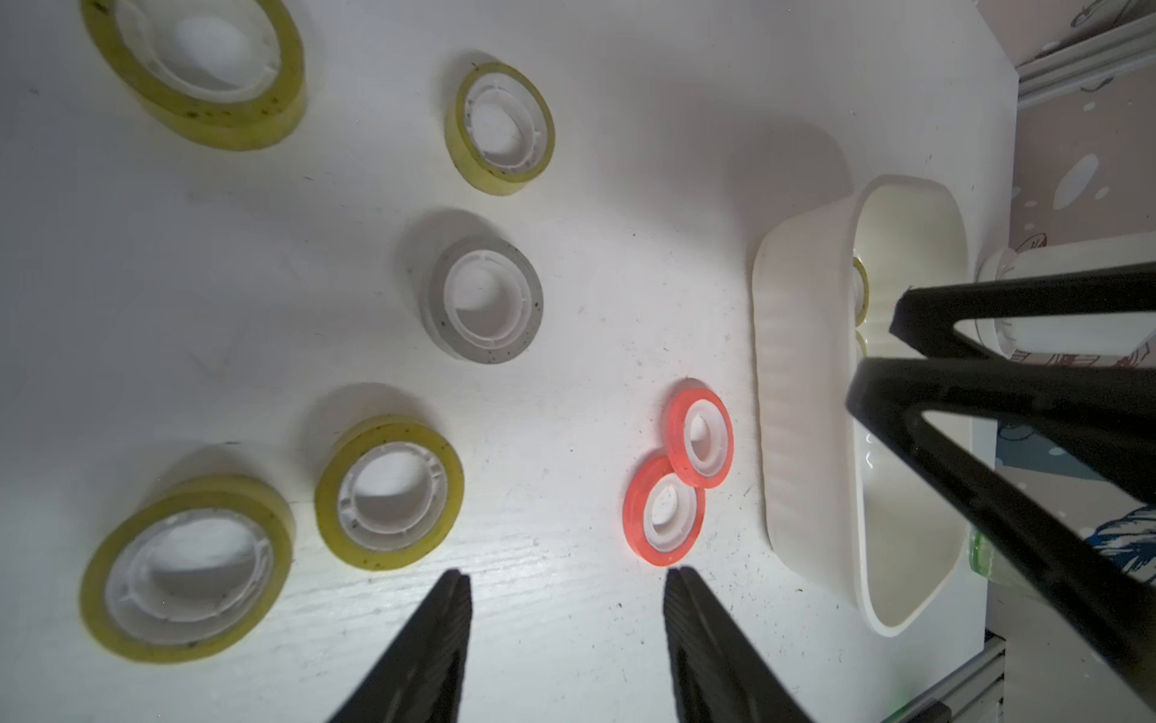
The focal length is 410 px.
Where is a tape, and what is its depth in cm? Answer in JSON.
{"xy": [158, 611], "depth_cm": 11.4}
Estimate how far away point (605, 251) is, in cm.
20.5
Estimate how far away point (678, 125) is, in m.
0.23
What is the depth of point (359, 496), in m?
0.15
